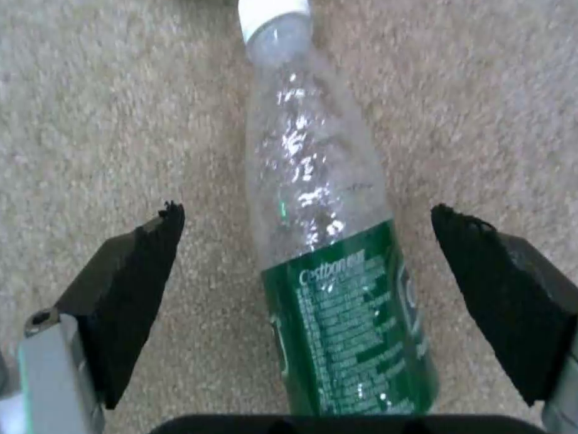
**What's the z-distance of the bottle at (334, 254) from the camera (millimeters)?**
115

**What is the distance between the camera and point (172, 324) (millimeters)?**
159

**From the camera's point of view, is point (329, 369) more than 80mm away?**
yes

